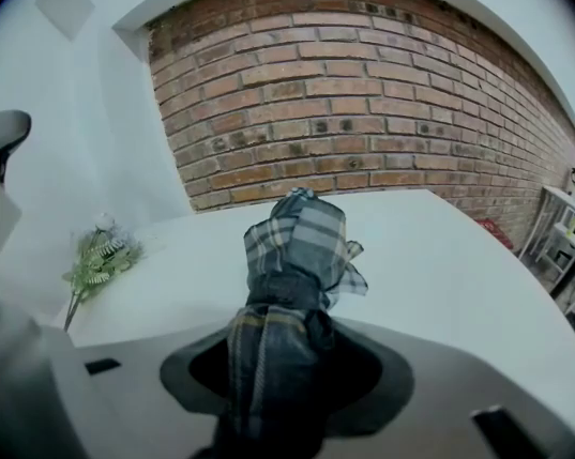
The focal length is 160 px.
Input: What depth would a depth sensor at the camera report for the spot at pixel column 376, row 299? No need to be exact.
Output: 136 mm
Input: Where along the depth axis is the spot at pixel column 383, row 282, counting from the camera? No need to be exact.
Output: 150 mm
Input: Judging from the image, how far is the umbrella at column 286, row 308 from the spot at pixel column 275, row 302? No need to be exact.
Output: 7 mm
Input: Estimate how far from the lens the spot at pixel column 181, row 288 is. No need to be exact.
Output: 177 mm
